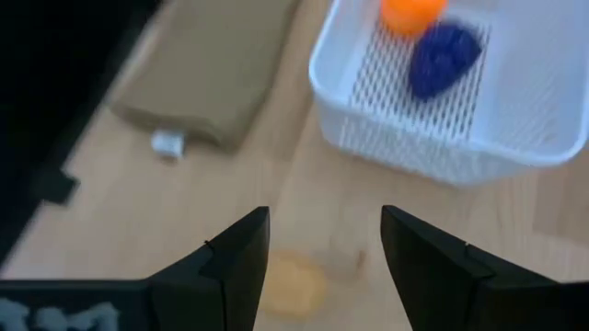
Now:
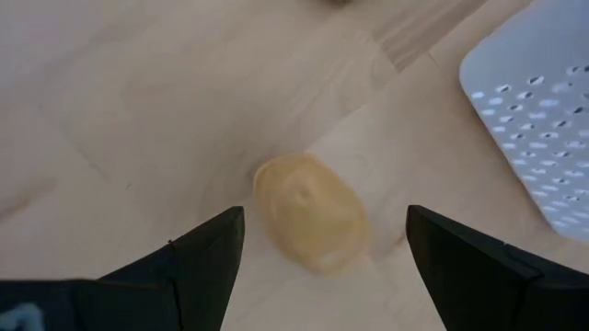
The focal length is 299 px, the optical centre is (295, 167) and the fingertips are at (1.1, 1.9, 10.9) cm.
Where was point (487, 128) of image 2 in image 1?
[365, 158]
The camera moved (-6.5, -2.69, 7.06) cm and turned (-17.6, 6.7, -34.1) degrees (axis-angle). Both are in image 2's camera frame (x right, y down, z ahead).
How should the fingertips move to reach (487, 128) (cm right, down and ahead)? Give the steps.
Match in image 1: (365, 158)
Lens distortion: small
Without the rotation = (365, 158) rotated by (17.6, -6.7, 34.1) degrees = (352, 101)
Shift in x = 352 − 487 = -135 px
Pixels from centre = 352 − 295 = 57 px
Depth = (focal length × move right − pixels from centre × move ahead) / shift = (299 × (-6.5) − 57 × 7.06) / (-135) = (-1943.5 − 402.42) / (-135) = -2345.92 / (-135) = 17.4 cm
Right of the camera ≈ 11.4 cm
Down from the camera ≈ -2.3 cm
From the fingertips = (right, down, depth) − fingertips = (11.4, -2.3, 17.4) − (1.1, 1.9, 10.9) = (10.3, -4.2, 6.5) cm
Between the fingers? no
